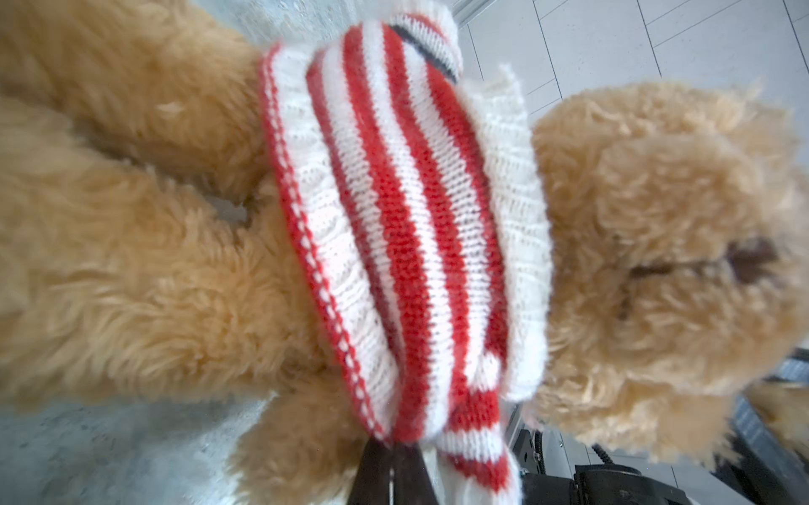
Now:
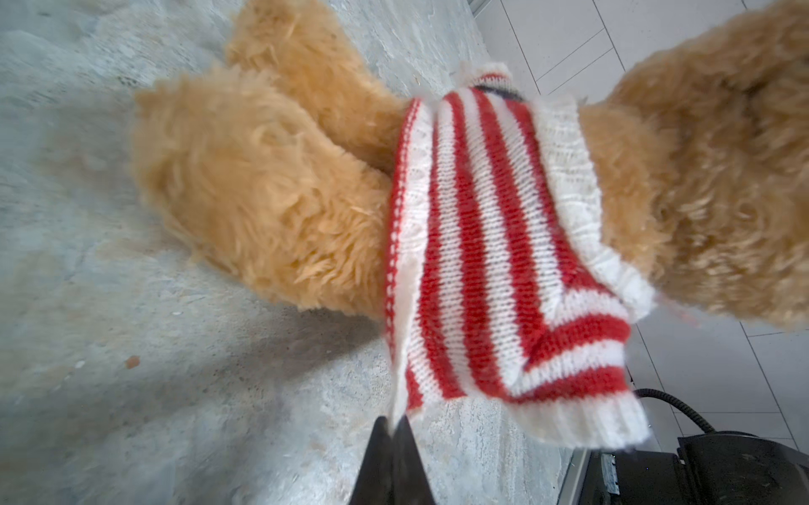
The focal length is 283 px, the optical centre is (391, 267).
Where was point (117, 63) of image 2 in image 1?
out of view
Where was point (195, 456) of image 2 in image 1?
out of view
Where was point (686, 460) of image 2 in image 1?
[579, 486]
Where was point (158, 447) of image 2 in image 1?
out of view
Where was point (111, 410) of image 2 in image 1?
out of view
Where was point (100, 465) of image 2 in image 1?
out of view
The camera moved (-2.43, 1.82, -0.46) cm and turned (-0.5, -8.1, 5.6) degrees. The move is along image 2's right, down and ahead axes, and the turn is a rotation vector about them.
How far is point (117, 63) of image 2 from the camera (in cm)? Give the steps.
Same point in image 1: out of view, so can't triangulate
Depth by eye ≈ 12.0 cm
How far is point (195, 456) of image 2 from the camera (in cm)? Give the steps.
Same point in image 1: out of view, so can't triangulate
Depth by eye ≈ 9.8 cm
